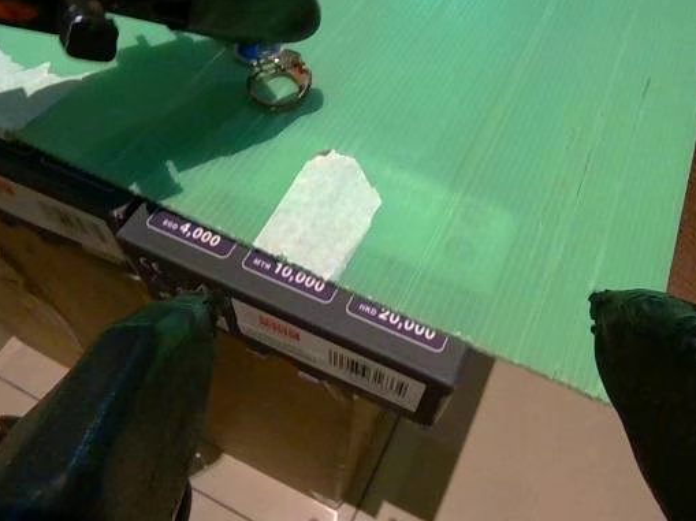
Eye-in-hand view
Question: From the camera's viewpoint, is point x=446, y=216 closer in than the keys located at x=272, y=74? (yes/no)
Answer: Yes.

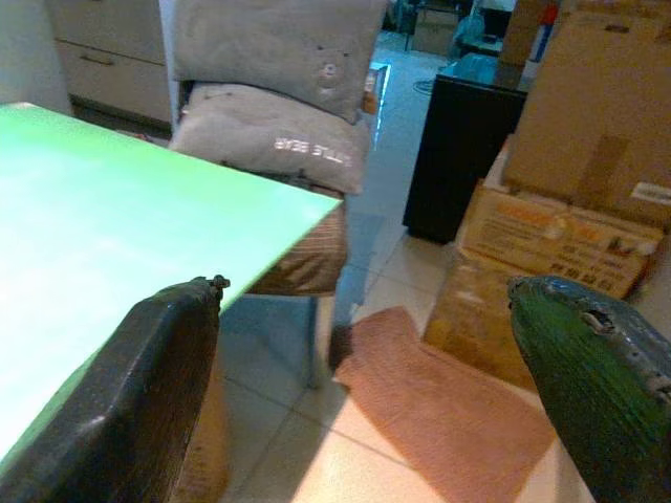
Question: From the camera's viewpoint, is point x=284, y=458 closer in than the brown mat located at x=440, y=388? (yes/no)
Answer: Yes.

